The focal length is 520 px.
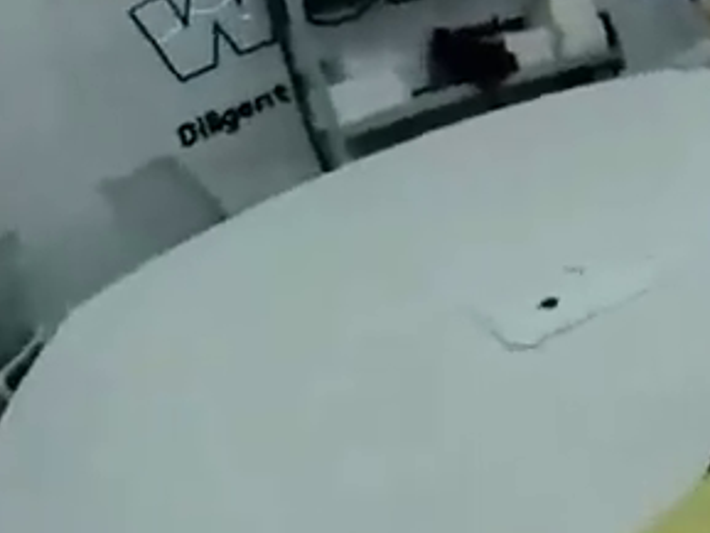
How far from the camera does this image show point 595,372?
180mm

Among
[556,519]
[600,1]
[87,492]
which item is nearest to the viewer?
[556,519]

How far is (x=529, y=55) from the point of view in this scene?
6.648ft

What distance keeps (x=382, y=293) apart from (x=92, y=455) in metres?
0.22

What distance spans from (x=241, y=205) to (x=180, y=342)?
6.683ft

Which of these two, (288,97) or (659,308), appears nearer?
(659,308)

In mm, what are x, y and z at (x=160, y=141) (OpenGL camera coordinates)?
(-907, 575, -2219)

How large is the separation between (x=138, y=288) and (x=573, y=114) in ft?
1.98

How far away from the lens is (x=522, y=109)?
0.77 meters

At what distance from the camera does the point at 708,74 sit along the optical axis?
0.71 m

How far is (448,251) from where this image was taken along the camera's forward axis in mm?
339

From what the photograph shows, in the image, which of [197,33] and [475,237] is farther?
[197,33]

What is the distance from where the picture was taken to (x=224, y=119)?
7.495ft

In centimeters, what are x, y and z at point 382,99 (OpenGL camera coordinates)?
(7.0, 60.2, -183.0)

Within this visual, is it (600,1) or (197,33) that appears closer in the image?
(600,1)

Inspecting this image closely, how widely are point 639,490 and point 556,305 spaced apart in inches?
4.65

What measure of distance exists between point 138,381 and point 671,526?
0.36m

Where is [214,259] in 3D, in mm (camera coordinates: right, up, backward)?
(-162, 12, -586)

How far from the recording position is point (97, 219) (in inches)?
84.14

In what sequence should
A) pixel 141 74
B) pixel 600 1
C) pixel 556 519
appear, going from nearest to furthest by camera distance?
pixel 556 519 < pixel 600 1 < pixel 141 74

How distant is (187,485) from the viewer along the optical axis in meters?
0.22

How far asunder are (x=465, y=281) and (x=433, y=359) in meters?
0.07

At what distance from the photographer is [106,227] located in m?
2.16
